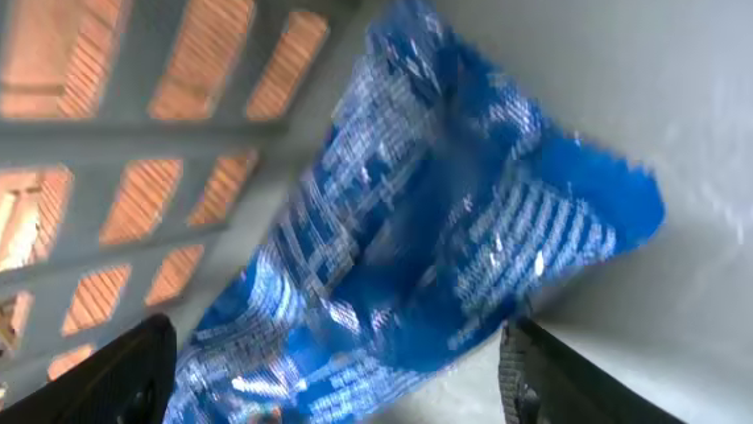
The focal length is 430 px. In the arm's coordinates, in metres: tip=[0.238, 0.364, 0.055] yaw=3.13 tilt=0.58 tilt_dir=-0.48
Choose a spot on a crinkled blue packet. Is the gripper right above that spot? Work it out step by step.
Crinkled blue packet: pixel (455, 206)
Where the gripper would land: (340, 328)
Offset right in the image ≈ 0.022 m
Offset up in the image ≈ 0.030 m
Image right, in the arm's axes = (cos(yaw), sin(yaw)) = (cos(3.13), sin(3.13)) = (-1.000, 0.012)
Image up, in the arm's axes = (-sin(yaw), cos(yaw)) = (-0.012, -1.000)
Move = offset right · image right + offset up · image up = 0.022 · (-1.000, 0.012) + 0.030 · (-0.012, -1.000) = (-0.022, -0.030) m
New position = tip + move = (0.238, 0.364) + (-0.022, -0.030) = (0.216, 0.334) m
Distance to move = √((-0.022)² + (-0.030)²) = 0.037 m
Lined up (within 0.02 m)? 0.037 ≥ 0.02, so no
